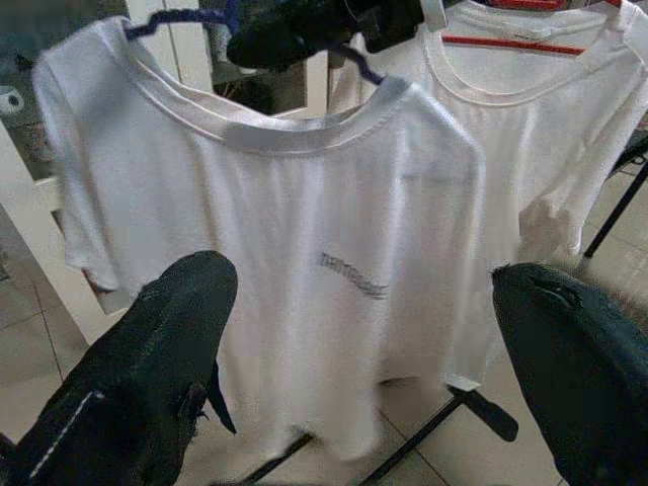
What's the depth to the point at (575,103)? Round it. 49 centimeters
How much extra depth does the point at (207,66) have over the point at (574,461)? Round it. 72 centimeters
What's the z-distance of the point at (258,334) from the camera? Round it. 43 centimeters
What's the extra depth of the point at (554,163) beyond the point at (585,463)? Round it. 48 centimeters
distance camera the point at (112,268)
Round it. 40 centimeters
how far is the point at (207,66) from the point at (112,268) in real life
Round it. 54 centimeters
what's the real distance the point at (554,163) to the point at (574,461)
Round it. 56 centimeters
